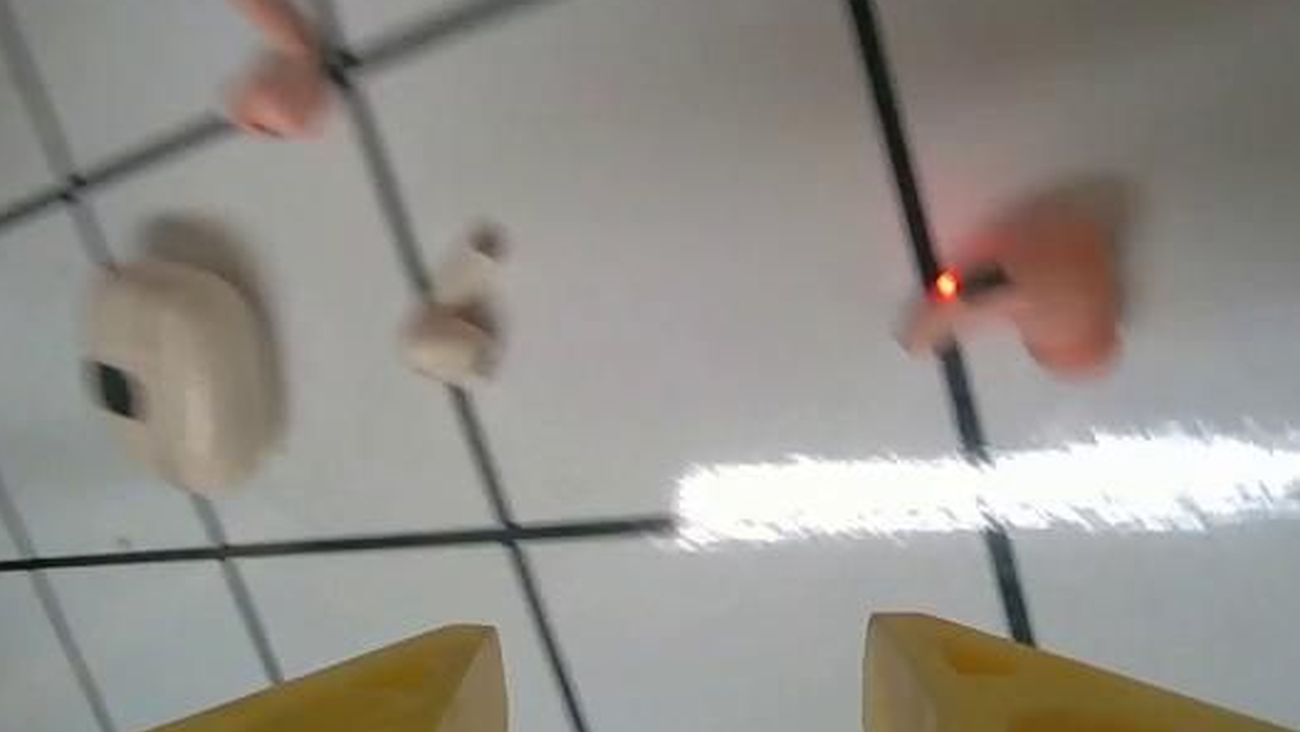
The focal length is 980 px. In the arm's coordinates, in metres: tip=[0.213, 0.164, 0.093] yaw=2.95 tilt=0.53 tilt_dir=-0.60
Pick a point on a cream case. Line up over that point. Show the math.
Cream case: at (176, 369)
Spot straight below the gripper: (903, 411)
Error right in the picture ≈ -0.149 m
Error up in the picture ≈ -0.004 m
Picture right, in the arm's axes = (cos(yaw), sin(yaw)) = (cos(2.95), sin(2.95)) = (-0.982, 0.190)
Picture up, in the arm's axes = (-sin(yaw), cos(yaw)) = (-0.190, -0.982)
Move = error right × picture right + error up × picture up = -0.149 × (-0.982, 0.190) + (-0.004) × (-0.190, -0.982) = (0.147, -0.024) m
New position = tip + move = (0.213, 0.164) + (0.147, -0.024) = (0.360, 0.140) m
Distance to move = √(0.147² + (-0.024)²) = 0.149 m
Already lined up (within 0.02 m)? 0.149 ≥ 0.02, so no
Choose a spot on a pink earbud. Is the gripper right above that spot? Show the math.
Pink earbud: at (1051, 283)
Spot straight below the gripper: (903, 411)
Error right in the picture ≈ 0.023 m
Error up in the picture ≈ 0.026 m
Picture right, in the arm's axes = (cos(yaw), sin(yaw)) = (cos(2.95), sin(2.95)) = (-0.982, 0.190)
Picture up, in the arm's axes = (-sin(yaw), cos(yaw)) = (-0.190, -0.982)
Move = error right × picture right + error up × picture up = 0.023 × (-0.982, 0.190) + 0.026 × (-0.190, -0.982) = (-0.028, -0.021) m
New position = tip + move = (0.213, 0.164) + (-0.028, -0.021) = (0.185, 0.143) m
Distance to move = √((-0.028)² + (-0.021)²) = 0.035 m
Lined up (within 0.02 m)? 0.035 ≥ 0.02, so no
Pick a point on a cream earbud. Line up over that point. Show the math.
Cream earbud: at (453, 327)
Spot straight below the gripper: (903, 411)
Error right in the picture ≈ -0.085 m
Error up in the picture ≈ 0.007 m
Picture right, in the arm's axes = (cos(yaw), sin(yaw)) = (cos(2.95), sin(2.95)) = (-0.982, 0.190)
Picture up, in the arm's axes = (-sin(yaw), cos(yaw)) = (-0.190, -0.982)
Move = error right × picture right + error up × picture up = -0.085 × (-0.982, 0.190) + 0.007 × (-0.190, -0.982) = (0.082, -0.023) m
New position = tip + move = (0.213, 0.164) + (0.082, -0.023) = (0.295, 0.141) m
Distance to move = √(0.082² + (-0.023)²) = 0.085 m
Already lined up (within 0.02 m)? 0.085 ≥ 0.02, so no
